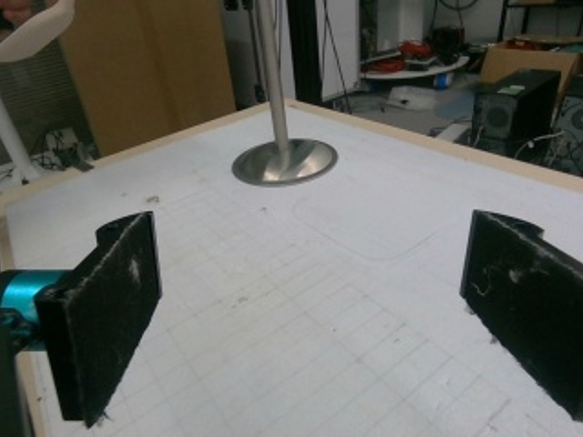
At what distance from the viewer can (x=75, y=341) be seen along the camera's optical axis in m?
0.061

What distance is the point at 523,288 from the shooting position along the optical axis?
3.13 inches

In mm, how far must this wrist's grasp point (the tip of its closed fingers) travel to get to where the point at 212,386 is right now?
193

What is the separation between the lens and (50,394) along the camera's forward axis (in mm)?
266

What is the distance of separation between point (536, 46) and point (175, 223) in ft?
9.445

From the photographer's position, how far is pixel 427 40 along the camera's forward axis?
337.7 cm

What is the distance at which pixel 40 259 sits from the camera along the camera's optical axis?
1.357ft

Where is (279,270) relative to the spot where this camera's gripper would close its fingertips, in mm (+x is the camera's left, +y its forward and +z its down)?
(14, 247, 41)

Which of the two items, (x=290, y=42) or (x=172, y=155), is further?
(x=290, y=42)

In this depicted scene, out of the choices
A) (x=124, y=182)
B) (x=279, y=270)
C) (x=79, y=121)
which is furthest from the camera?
(x=79, y=121)

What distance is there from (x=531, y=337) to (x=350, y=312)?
23.5 centimetres

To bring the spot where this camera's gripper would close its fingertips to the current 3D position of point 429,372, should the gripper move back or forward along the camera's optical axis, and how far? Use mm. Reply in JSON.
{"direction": "forward", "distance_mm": 146}

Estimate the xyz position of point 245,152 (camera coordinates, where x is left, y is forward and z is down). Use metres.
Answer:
(0.070, 0.590, -0.099)

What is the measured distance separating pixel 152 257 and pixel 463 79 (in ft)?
11.614

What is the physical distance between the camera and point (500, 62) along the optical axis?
2.606 metres

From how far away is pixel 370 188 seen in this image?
0.468m

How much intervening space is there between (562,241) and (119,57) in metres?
2.004

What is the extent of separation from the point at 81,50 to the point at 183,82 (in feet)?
1.643

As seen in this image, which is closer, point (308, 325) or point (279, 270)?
point (308, 325)

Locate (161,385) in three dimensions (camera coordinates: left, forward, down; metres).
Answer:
(0.090, 0.267, 0.115)

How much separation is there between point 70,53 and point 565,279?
2.128 m

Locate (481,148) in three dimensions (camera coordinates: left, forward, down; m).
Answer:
(-0.784, 1.679, -0.291)

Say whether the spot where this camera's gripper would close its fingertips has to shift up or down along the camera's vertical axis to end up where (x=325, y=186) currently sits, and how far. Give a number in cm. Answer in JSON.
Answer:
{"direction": "up", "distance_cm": 4.5}

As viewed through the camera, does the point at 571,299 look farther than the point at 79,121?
No

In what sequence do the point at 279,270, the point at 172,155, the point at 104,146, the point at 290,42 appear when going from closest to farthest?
the point at 279,270 < the point at 172,155 < the point at 290,42 < the point at 104,146

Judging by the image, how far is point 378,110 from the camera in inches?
109.95

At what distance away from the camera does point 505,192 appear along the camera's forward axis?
43.1cm
